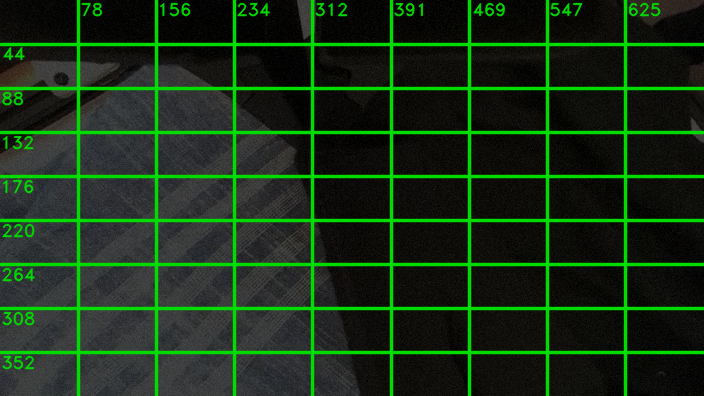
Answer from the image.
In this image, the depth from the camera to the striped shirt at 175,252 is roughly 15.4 cm.
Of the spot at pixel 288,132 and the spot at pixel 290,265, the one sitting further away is the spot at pixel 290,265.
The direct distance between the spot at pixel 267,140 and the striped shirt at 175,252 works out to 6.7 cm.
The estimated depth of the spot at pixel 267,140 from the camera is 17.9 cm.
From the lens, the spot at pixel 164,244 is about 15.4 cm away.
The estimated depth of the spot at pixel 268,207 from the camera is 16.6 cm.
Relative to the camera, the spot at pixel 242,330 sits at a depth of 15.0 cm.
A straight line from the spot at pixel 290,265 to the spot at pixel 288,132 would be 8.5 cm long.
